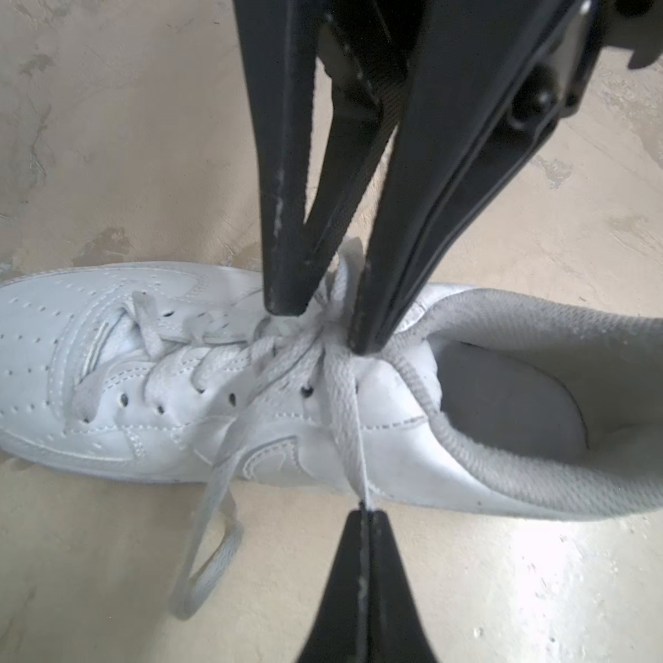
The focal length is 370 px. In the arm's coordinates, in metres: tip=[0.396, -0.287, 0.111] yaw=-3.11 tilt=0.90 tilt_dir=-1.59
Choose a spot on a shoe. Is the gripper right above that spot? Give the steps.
Shoe: at (145, 367)
Spot straight below the gripper: (351, 519)
Gap right in the image ≈ -0.073 m
Gap up in the image ≈ 0.046 m
Image right, in the arm's axes = (cos(yaw), sin(yaw)) = (cos(-3.11), sin(-3.11)) = (-1.000, -0.032)
Image up, in the arm's axes = (-sin(yaw), cos(yaw)) = (0.032, -1.000)
Move = gap right × image right + gap up × image up = -0.073 × (-1.000, -0.032) + 0.046 × (0.032, -1.000) = (0.074, -0.044) m
Target = tip + move = (0.396, -0.287) + (0.074, -0.044) = (0.470, -0.331) m
Distance to move = √(0.074² + (-0.044)²) = 0.086 m
Lined up (within 0.02 m)? 0.086 ≥ 0.02, so no
